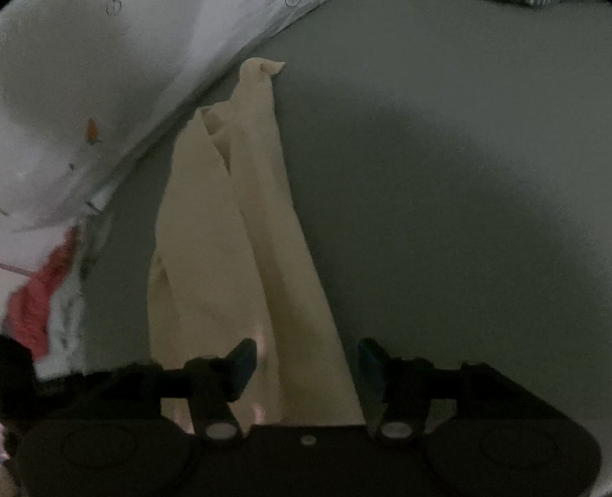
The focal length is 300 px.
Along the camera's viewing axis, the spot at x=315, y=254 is 21 centimeters out.
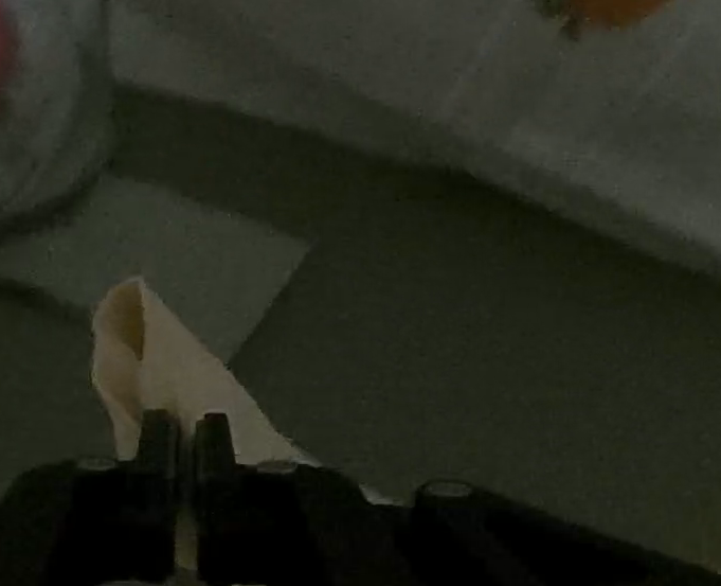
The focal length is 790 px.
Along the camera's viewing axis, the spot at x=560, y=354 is 35 centimeters out.
